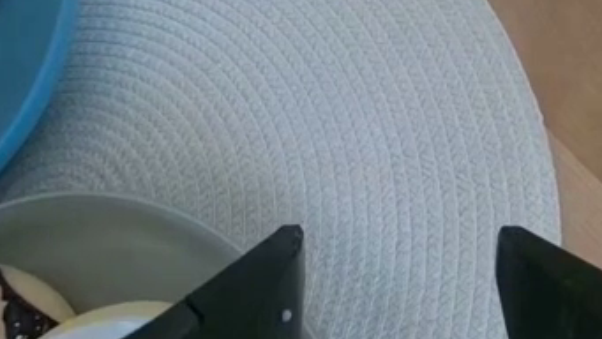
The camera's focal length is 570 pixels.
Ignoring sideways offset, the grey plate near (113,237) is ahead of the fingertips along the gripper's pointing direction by 8.2 centimeters.
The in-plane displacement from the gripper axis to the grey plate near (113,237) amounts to 9.8 centimeters to the left and 4.0 centimeters down.
